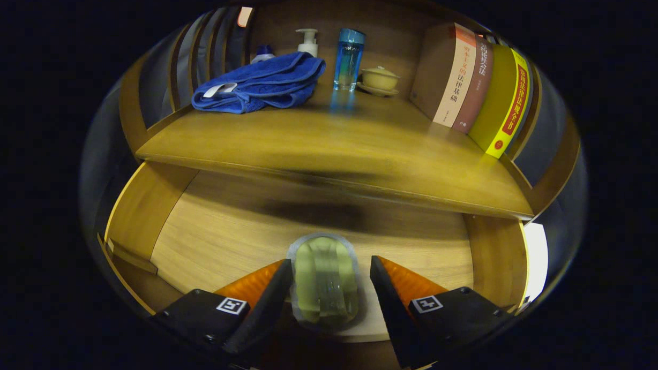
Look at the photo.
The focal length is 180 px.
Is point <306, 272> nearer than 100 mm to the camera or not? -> no
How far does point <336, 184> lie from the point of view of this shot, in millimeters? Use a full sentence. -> In this image, the depth of point <336, 184> is roughly 112 mm.
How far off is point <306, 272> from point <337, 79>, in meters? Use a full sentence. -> Taking depth into account, point <337, 79> and point <306, 272> are 0.391 m apart.
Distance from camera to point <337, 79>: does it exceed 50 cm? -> no
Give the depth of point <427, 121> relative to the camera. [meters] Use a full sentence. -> From the lens, point <427, 121> is about 0.237 m away.
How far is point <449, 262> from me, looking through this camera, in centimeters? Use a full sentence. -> The z-distance from the camera to point <449, 262> is 18.5 cm.
